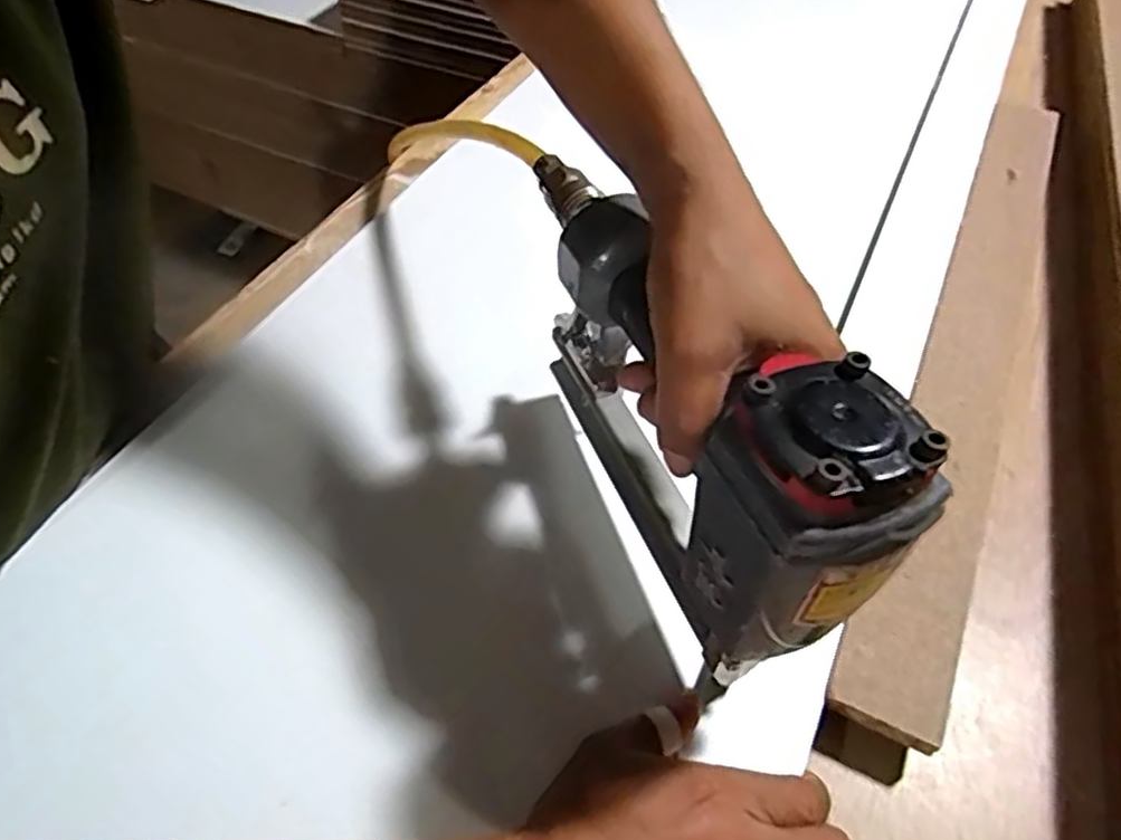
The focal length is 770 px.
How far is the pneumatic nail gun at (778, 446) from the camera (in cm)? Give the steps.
Edge pixels: (546, 154), (775, 658)
True span: about 24.5 cm
Span in the image = sqrt((775 - 546)^2 + (658 - 154)^2) = 554 px
Depth = focal length * true span / span in the image = 770 * 24.5 / 554 = 34.1 cm
